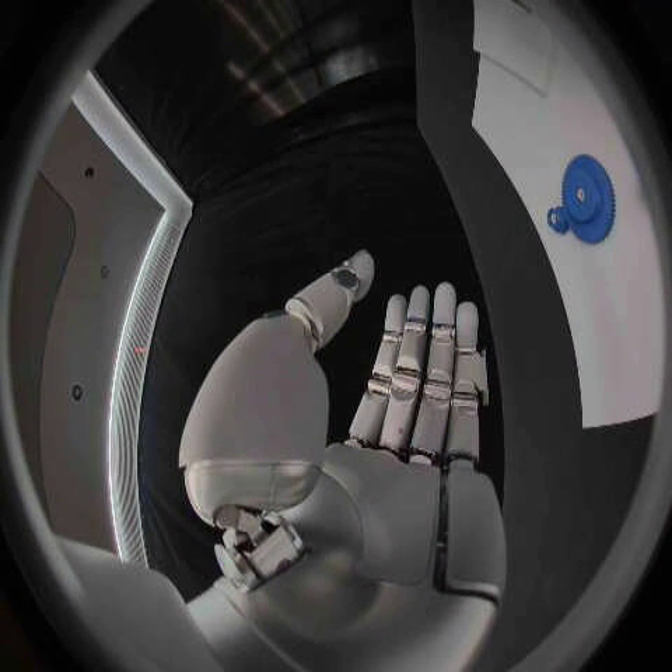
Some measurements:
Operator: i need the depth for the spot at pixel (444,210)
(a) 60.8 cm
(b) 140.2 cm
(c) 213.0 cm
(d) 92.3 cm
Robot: (a) 60.8 cm
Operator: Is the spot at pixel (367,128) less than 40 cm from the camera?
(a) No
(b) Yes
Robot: (a) No
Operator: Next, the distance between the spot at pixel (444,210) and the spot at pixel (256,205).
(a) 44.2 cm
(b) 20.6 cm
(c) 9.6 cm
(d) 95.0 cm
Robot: (d) 95.0 cm
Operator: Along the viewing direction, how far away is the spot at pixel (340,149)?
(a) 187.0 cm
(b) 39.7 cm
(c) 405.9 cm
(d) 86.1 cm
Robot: (d) 86.1 cm
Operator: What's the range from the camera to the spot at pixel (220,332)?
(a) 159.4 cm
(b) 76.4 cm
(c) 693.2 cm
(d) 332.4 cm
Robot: (b) 76.4 cm
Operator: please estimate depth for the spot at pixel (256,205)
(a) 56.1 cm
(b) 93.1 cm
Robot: (b) 93.1 cm
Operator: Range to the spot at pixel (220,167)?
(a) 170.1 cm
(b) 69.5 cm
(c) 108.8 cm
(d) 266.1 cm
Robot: (c) 108.8 cm
